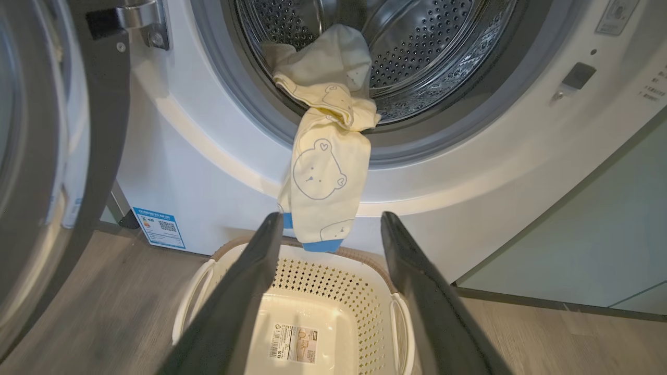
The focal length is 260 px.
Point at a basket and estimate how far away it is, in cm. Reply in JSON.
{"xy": [332, 323], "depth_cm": 47.4}
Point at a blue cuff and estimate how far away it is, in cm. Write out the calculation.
Pixel: (323, 246)
Endpoints: (303, 246), (340, 246)
Apparent span = 340 - 303 = 37 px
Physical span ≈ 5.6 cm
Depth = focal length · physical span / apparent span = 260 · 5.6 / 37 = 39.4 cm
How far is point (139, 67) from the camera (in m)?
0.242
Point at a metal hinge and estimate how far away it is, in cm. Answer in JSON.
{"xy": [139, 16], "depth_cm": 19.8}
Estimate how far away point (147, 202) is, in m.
0.387
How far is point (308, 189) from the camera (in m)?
0.311
